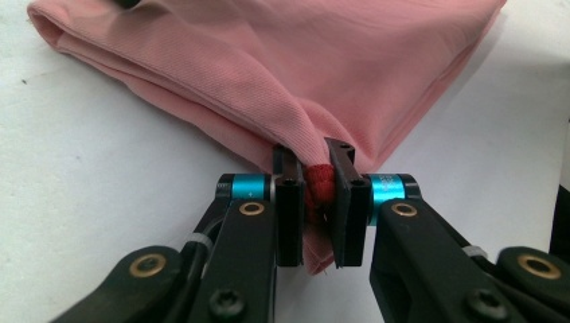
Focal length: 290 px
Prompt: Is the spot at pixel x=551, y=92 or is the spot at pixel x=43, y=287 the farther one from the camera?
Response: spot at pixel x=551, y=92

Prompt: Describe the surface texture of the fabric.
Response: The fabric has a fine woven texture with soft folds and creases.

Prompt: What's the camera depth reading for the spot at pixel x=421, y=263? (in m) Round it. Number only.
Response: 0.06

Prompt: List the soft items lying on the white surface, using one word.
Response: Cloth

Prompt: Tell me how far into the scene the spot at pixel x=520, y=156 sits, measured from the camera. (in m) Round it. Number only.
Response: 0.17

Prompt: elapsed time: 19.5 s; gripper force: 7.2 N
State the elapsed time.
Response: 19.5 s

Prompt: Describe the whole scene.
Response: A black robotic gripper with bright blue cylindrical parts pinches the corner of a folded pink cloth. The cloth lies on a plain white surface, and a patch of dark red shows between the gripper's jaws.

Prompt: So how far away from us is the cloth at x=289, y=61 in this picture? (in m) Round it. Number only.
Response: 0.17

